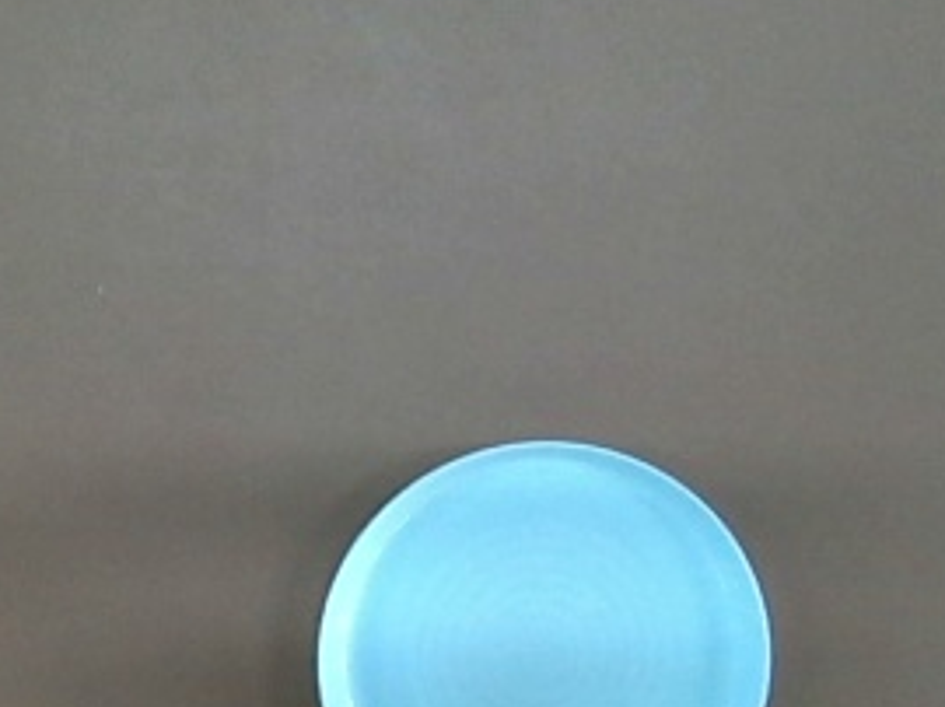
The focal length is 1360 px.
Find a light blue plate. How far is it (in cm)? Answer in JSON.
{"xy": [544, 659], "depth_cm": 56.7}
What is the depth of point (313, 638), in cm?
57.5
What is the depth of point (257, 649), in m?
0.576
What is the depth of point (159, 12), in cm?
54.2
